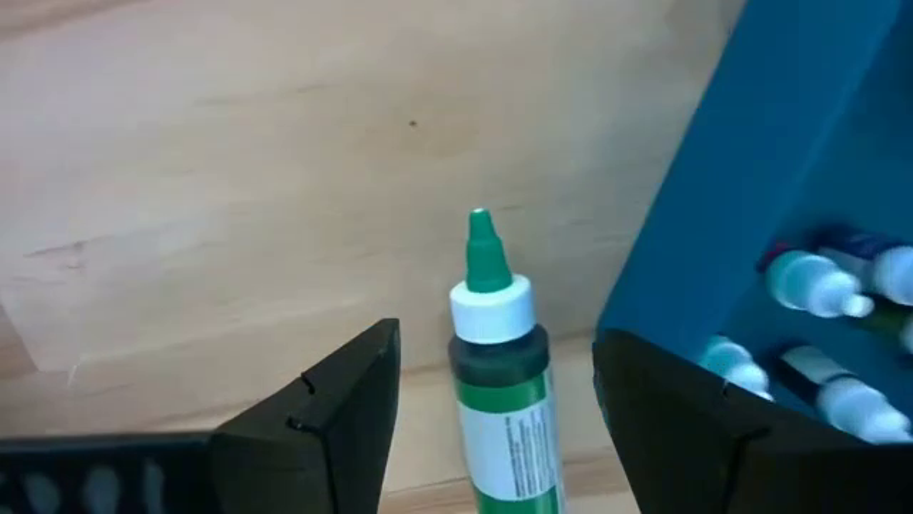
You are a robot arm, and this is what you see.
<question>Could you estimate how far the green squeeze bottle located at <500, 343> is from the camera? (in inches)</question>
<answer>Roughly 5.7 in from the viewpoint.</answer>
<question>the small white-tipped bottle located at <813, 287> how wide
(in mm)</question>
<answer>Around 18 mm across.</answer>
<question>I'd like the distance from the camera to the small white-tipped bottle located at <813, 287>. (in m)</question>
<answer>Depth: 0.135 m.</answer>
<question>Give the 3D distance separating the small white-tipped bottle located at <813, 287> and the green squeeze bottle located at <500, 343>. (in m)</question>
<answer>Somewhere around 0.094 m.</answer>
